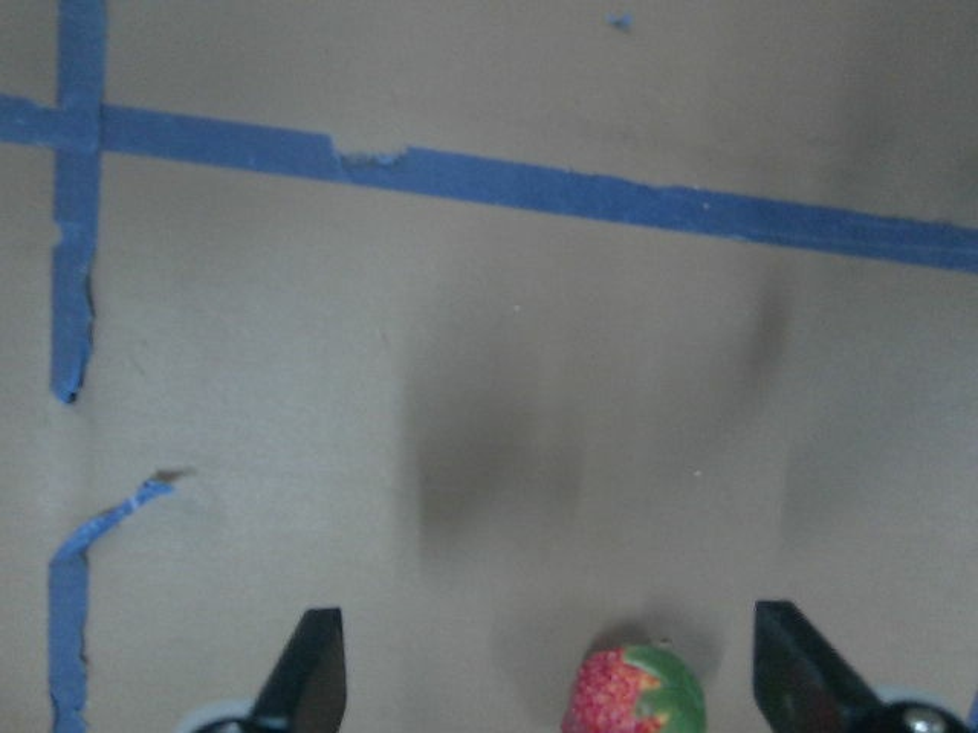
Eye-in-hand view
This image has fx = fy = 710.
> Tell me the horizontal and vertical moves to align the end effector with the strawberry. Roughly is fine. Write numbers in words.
right by two centimetres / down by two centimetres
